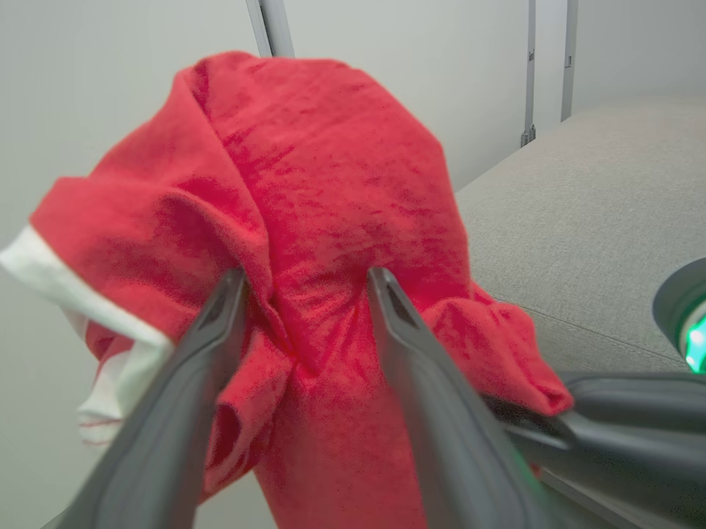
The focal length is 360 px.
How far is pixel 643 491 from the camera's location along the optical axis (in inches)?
2.84

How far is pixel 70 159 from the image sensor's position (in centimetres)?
45.5

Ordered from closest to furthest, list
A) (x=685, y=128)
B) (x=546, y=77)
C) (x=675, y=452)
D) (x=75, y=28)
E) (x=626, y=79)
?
(x=675, y=452) → (x=75, y=28) → (x=685, y=128) → (x=626, y=79) → (x=546, y=77)

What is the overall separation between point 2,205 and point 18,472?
0.425 metres

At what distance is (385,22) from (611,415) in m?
0.929

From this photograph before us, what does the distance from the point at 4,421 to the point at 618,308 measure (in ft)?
2.671

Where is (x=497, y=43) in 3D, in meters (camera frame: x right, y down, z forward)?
(0.468, -0.716, 1.163)

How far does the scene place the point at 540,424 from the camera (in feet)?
0.266

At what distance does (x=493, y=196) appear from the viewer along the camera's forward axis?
0.626 metres

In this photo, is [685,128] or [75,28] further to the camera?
[685,128]

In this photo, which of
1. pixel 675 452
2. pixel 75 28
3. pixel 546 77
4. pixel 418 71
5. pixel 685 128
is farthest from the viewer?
pixel 546 77

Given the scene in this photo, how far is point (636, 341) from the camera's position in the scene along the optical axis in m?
0.356

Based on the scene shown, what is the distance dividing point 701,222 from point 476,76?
87.6 cm

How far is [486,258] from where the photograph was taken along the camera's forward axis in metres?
0.490

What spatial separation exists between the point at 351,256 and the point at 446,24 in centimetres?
109.7

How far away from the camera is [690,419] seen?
0.080m

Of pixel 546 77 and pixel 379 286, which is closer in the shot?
pixel 379 286

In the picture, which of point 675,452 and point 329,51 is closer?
point 675,452

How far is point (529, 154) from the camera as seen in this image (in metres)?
0.768

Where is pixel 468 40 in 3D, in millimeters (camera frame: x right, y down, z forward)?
(336, -657, 1045)

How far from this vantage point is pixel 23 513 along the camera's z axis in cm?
52.0

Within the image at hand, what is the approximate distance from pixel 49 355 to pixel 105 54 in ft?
1.496

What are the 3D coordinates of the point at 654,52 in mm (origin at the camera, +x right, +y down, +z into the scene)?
(900, -633, 1082)
